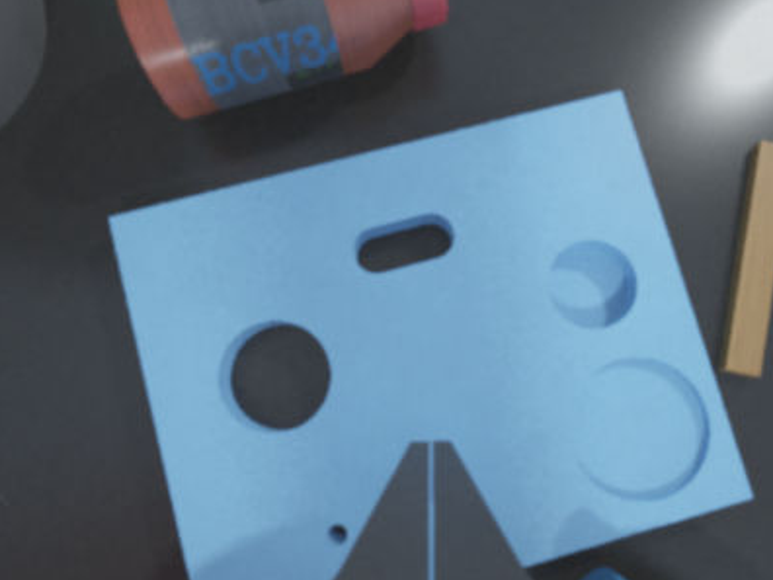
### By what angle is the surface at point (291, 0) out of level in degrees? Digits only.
28

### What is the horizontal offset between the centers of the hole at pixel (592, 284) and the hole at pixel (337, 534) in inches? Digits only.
5.3

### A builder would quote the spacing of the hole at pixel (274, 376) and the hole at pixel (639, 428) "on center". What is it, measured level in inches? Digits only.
5.5

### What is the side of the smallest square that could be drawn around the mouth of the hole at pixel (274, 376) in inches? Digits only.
1.7

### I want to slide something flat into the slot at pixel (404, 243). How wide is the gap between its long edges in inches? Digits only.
0.7

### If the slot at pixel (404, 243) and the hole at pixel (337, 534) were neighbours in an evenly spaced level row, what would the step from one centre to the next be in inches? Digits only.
4.4

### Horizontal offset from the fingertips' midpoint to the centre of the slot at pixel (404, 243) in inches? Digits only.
3.0

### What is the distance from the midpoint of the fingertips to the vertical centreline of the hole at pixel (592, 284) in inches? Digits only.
3.4

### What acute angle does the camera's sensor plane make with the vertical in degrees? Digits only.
79

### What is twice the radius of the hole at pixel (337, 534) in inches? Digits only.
0.3

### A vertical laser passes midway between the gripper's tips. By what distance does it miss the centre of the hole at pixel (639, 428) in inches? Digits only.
3.2

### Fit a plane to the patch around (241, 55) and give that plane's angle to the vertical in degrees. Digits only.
33

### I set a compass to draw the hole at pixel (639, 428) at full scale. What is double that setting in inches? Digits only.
2.1

